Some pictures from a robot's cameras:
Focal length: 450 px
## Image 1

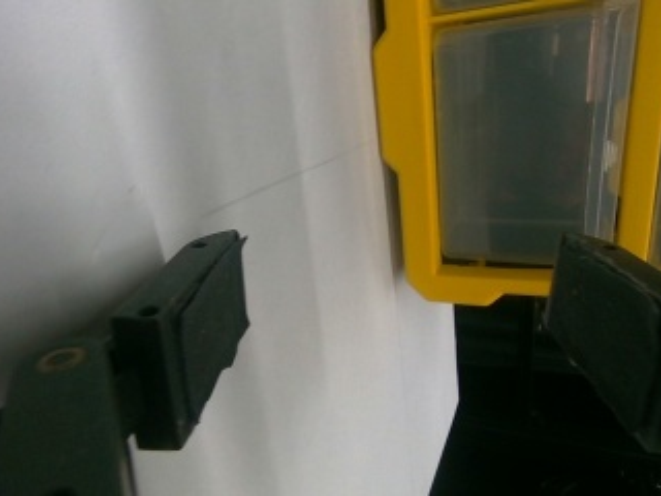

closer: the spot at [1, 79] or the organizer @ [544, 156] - The spot at [1, 79]
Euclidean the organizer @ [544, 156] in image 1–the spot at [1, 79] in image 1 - 19 cm
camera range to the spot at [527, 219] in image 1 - 21 cm
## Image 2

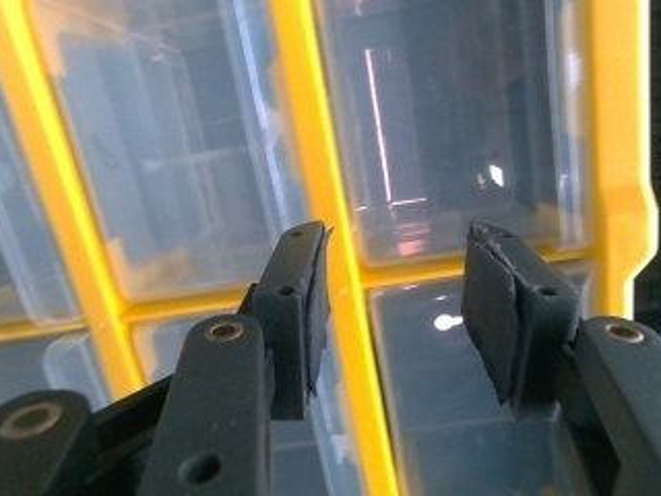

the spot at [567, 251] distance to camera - 15 cm
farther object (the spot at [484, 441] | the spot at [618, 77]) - The spot at [484, 441]
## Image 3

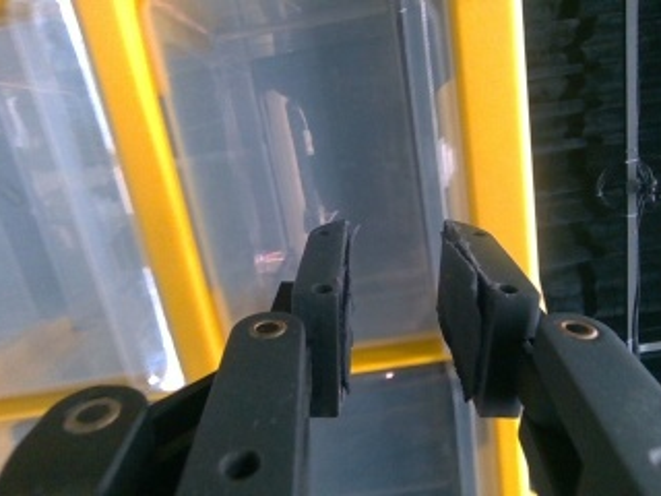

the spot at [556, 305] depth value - 197 cm
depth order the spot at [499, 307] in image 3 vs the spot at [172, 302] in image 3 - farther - The spot at [172, 302] in image 3
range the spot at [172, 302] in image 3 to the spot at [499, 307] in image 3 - 9 cm
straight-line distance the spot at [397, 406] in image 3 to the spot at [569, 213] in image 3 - 203 cm
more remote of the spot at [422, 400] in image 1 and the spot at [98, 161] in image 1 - The spot at [422, 400] in image 1
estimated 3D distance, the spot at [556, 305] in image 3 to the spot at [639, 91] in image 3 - 97 cm
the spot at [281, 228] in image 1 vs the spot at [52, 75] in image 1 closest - The spot at [52, 75] in image 1
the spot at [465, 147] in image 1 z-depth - 21 cm
